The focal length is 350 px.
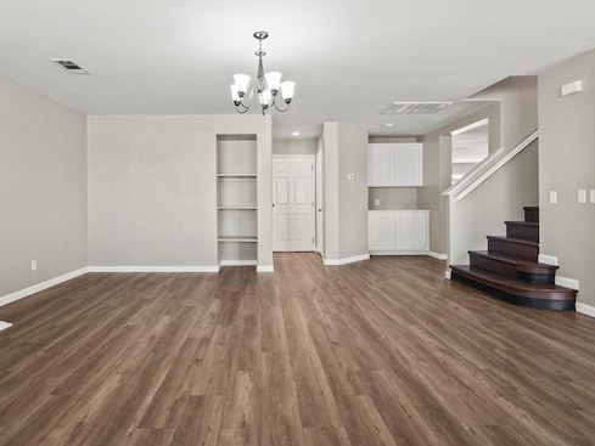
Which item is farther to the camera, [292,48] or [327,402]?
[292,48]

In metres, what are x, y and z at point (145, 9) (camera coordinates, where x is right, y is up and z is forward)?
(-1.15, 1.61, 2.48)

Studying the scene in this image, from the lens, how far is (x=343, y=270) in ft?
19.8

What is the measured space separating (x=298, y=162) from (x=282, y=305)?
4.69 m

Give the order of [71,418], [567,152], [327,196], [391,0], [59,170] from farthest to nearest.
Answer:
[327,196]
[59,170]
[567,152]
[391,0]
[71,418]

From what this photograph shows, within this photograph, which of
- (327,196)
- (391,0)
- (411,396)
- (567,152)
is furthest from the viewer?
(327,196)

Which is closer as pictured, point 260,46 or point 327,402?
point 327,402

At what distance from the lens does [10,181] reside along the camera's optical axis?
12.2ft

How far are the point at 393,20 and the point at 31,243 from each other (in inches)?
185

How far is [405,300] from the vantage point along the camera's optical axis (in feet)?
13.9

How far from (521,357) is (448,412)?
1094 mm

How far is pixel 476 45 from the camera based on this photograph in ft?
11.2

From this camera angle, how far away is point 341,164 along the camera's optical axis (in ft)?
21.7

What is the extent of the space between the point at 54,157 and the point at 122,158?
111 cm

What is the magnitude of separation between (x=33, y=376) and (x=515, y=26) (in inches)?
177

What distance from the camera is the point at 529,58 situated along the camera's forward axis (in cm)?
378

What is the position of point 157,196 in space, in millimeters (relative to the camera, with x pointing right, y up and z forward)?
(-2360, 454, 5666)

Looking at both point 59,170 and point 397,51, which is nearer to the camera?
point 397,51

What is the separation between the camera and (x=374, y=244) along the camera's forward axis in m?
7.70

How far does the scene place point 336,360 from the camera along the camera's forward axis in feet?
8.54

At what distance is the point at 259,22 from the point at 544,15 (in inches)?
87.8

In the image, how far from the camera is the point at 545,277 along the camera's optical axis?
14.0 feet

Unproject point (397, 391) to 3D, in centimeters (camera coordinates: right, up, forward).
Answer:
(58, -100, 220)
